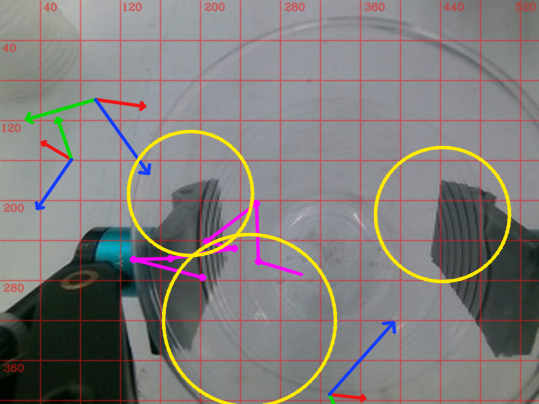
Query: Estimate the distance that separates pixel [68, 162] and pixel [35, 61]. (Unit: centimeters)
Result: 6.5
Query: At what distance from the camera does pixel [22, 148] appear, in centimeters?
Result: 23.6
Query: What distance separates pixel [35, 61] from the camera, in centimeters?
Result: 23.1
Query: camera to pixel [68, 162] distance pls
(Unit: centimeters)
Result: 22.9
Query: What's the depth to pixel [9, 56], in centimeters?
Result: 22.0
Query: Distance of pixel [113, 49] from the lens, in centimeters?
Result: 25.5
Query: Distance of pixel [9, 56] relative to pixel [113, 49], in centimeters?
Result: 5.9
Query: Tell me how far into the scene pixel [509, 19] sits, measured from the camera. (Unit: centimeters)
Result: 22.5
